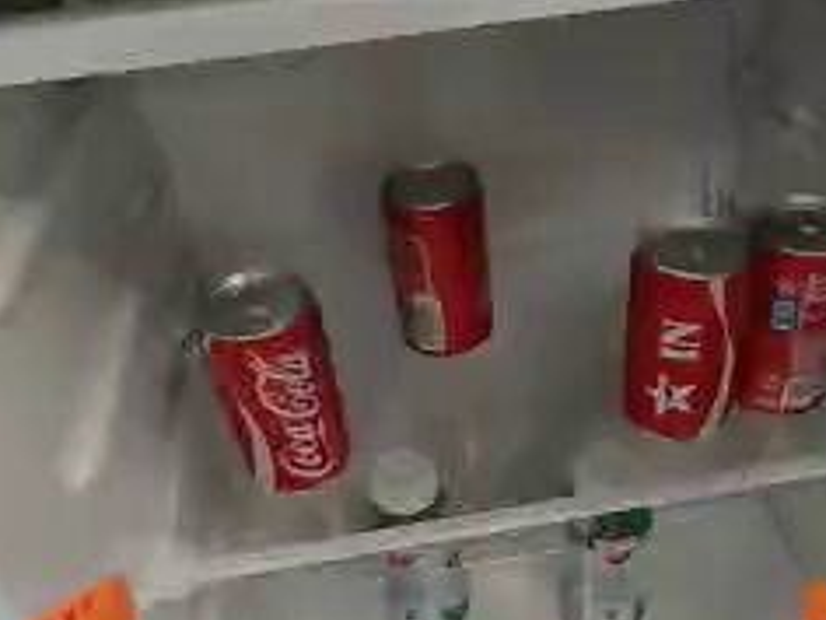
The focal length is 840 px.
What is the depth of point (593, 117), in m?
0.566
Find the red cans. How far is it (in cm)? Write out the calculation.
Pixel: (449, 253)
Edge pixels: (428, 166), (451, 354)
Apparent size = sqrt((451 - 428)^2 + (354 - 166)^2) = 189 px
Real size ≈ 10.7 cm
Depth = focal length * real size / apparent size = 840 * 10.7 / 189 = 47.6 cm
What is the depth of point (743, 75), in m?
0.538
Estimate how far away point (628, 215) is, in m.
0.613
